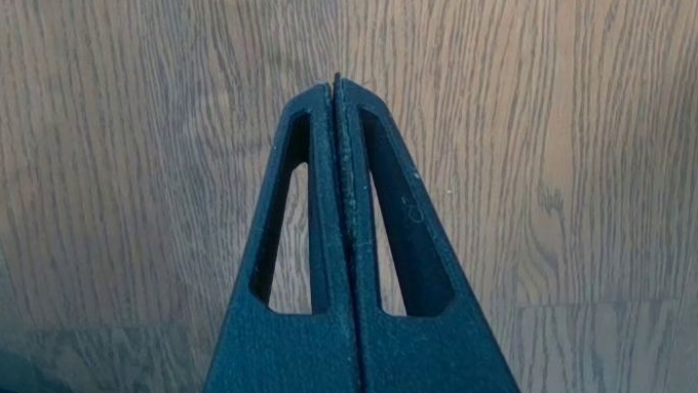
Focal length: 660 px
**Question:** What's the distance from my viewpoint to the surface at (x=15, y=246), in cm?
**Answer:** I'd say 46.1 cm.

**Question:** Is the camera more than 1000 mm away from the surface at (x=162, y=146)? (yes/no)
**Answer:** no

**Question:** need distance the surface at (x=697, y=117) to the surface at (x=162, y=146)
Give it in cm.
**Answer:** ~36.8 cm

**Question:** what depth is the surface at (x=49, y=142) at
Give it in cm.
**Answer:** Estimated at 42.7 cm.

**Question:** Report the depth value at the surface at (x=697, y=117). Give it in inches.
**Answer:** It's about 18.6 in away.

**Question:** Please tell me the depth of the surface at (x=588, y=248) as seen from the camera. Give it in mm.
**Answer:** 510 mm or so.

